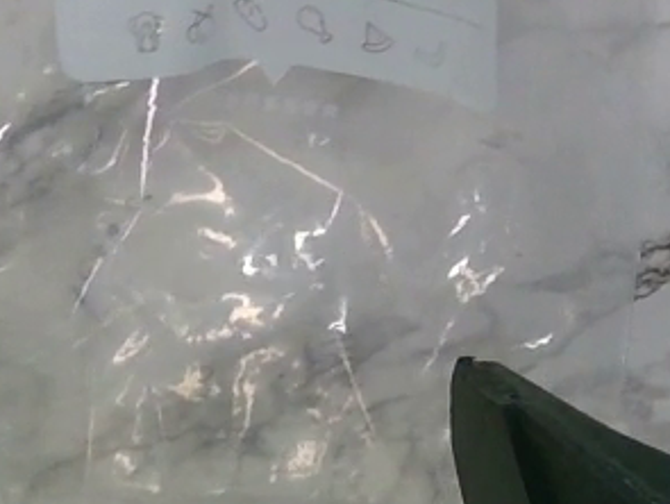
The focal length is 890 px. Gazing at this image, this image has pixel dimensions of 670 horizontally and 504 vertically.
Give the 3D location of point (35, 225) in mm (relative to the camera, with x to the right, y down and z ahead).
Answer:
(-96, -8, 277)

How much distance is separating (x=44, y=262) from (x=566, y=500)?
0.21 m

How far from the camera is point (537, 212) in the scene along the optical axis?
307 millimetres

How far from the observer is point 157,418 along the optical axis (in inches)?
11.20

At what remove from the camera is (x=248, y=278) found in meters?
0.29

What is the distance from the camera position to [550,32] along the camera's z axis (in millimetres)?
308

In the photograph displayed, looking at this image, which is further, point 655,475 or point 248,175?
point 248,175

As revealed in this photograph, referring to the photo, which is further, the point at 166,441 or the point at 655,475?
the point at 166,441

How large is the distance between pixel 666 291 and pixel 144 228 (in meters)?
0.18

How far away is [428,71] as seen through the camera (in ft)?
0.75

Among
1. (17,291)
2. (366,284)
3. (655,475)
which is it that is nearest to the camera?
(655,475)

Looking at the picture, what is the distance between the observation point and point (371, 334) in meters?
0.30

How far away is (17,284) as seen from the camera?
10.87 inches

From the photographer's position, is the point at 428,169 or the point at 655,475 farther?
the point at 428,169

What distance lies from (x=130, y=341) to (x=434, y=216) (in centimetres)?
10.8

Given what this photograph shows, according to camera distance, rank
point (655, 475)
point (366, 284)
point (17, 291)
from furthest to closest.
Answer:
point (366, 284)
point (17, 291)
point (655, 475)

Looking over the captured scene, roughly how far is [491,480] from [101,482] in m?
0.18

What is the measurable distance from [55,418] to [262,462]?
0.07 metres

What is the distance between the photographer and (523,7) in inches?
12.05

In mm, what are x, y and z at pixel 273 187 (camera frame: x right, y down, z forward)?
(-21, -21, 291)

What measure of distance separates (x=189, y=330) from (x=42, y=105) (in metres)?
0.09

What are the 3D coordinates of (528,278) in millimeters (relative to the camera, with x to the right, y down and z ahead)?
(64, 9, 307)

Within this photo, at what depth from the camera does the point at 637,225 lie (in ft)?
1.03
